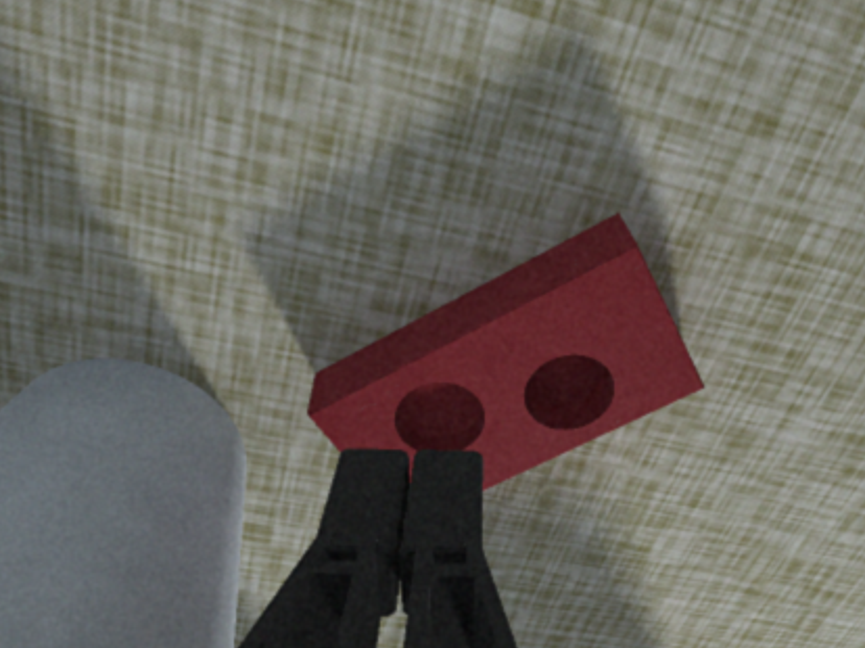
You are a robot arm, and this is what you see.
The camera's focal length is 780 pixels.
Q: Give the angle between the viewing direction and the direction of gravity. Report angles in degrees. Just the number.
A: 30
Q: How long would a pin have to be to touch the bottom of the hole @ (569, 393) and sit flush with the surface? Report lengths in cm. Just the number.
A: 1.0
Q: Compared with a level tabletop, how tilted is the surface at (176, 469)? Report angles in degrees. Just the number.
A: 82
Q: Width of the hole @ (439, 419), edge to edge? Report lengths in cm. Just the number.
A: 2.1
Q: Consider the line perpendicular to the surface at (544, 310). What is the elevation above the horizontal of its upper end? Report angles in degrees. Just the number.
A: 90
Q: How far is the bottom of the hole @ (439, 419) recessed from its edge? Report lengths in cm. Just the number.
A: 0.7
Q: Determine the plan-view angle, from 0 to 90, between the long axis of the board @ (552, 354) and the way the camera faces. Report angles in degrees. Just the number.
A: 61
